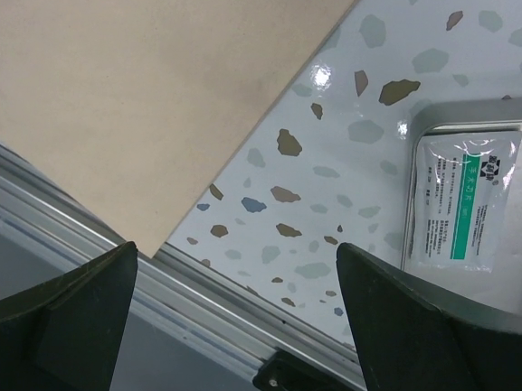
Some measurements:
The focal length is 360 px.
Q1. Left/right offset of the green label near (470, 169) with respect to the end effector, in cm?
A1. Roughly 12.7 centimetres right for the green label near (470, 169).

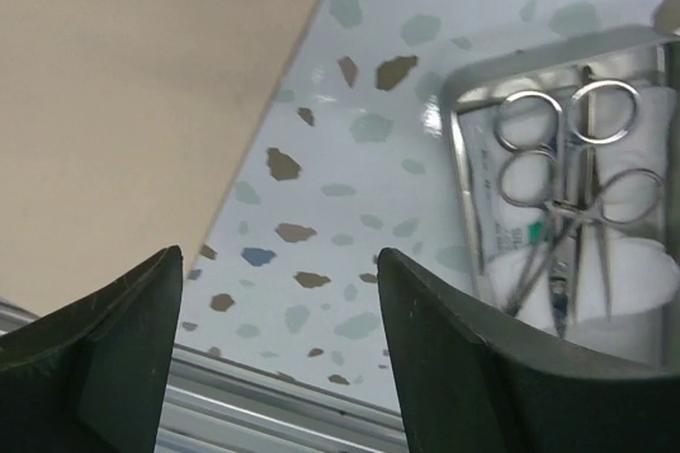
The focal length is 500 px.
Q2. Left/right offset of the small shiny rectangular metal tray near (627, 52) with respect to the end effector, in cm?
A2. Roughly 13.4 centimetres right for the small shiny rectangular metal tray near (627, 52).

